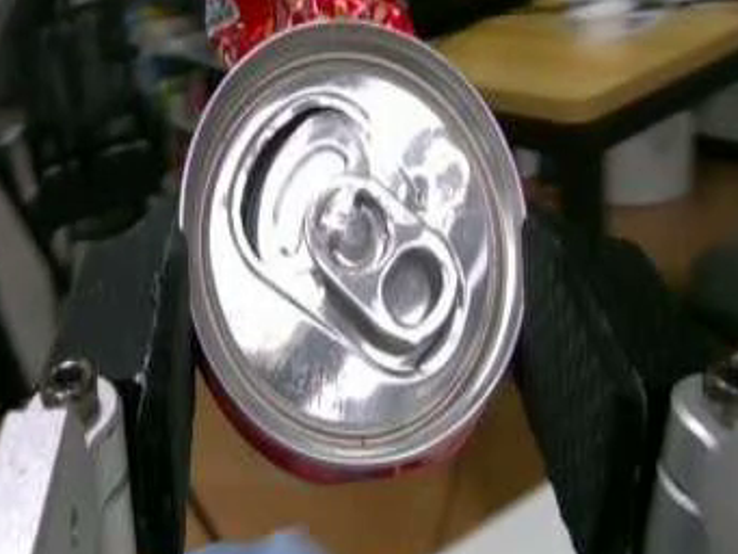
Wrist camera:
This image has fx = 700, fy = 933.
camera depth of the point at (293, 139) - 123 millimeters
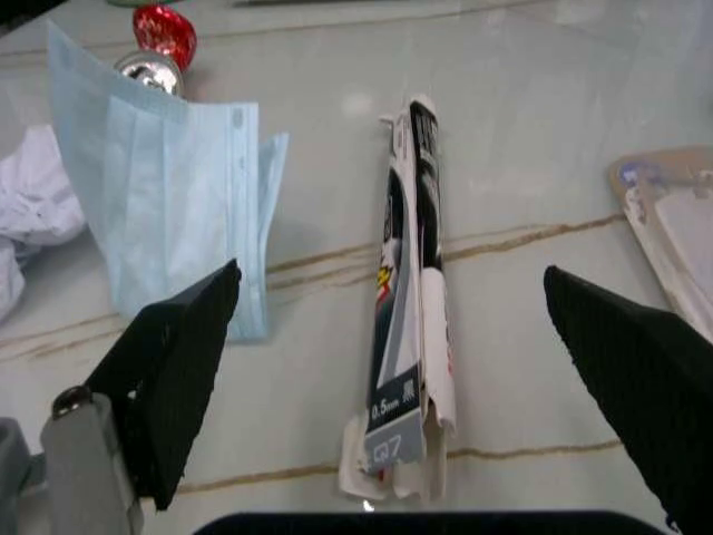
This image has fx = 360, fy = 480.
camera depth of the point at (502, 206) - 211 millimeters
